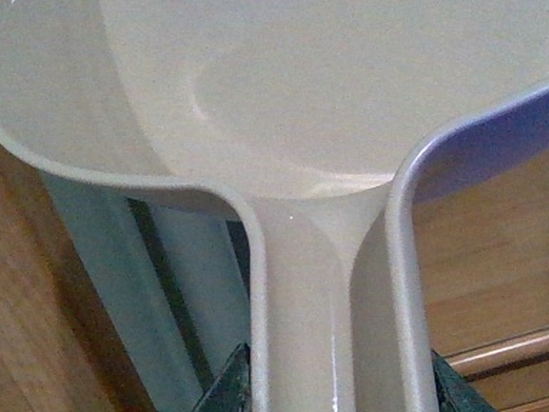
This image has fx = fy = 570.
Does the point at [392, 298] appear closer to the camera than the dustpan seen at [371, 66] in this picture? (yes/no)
yes

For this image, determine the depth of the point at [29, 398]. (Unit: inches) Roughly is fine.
16

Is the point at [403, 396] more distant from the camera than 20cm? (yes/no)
no

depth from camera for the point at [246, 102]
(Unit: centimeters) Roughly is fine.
20

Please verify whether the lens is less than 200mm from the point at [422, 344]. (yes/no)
yes

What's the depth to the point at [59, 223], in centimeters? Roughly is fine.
40

